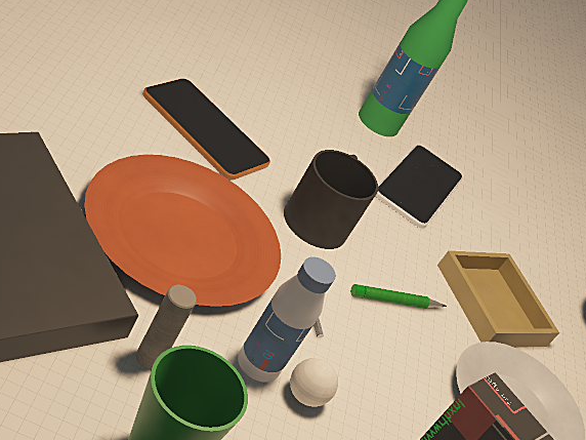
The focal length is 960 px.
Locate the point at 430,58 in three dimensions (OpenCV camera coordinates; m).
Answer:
(0.170, -0.199, 1.201)

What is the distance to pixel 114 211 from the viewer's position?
936 mm

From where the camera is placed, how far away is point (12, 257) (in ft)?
2.64

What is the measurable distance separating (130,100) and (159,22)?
19.1 cm

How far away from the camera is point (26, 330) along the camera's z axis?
2.482 ft

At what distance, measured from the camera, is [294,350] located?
852 millimetres

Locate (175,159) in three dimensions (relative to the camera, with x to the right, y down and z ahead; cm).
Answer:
(-12.6, -6.5, 102.6)

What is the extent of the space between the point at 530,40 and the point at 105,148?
97.6 cm

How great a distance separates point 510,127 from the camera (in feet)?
4.76

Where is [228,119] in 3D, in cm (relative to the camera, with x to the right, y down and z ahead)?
(-7.6, -11.9, 113.6)

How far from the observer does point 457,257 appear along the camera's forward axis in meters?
1.11

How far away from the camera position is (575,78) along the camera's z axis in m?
1.69

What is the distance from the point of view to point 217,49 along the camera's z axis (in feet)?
4.12

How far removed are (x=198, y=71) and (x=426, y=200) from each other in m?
0.33

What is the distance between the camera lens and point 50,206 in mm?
869
